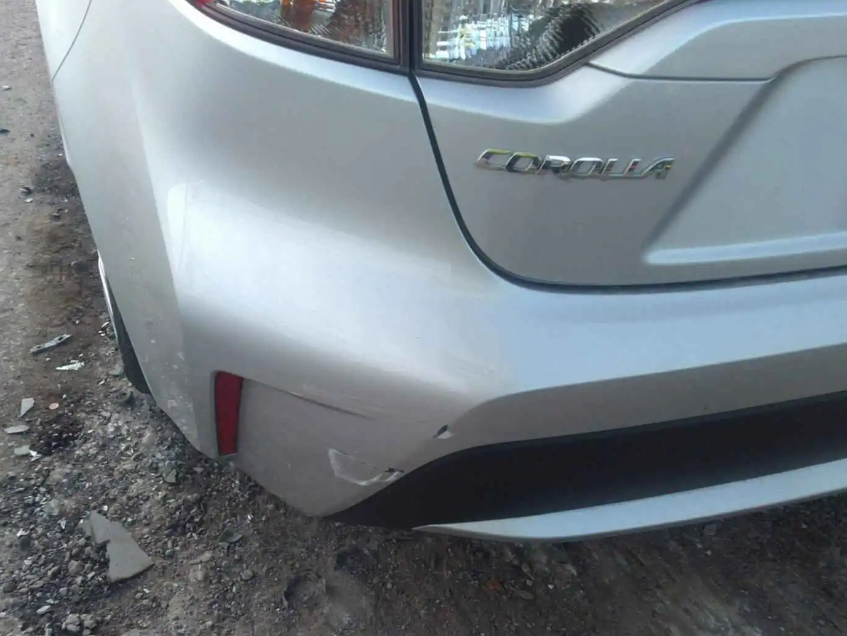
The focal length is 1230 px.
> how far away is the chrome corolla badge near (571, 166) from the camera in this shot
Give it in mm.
roughly 1169 mm
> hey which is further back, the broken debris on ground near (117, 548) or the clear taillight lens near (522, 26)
the broken debris on ground
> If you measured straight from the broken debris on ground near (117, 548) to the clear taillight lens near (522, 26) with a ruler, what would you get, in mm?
roughly 956 mm
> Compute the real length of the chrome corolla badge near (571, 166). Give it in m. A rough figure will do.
roughly 0.18 m
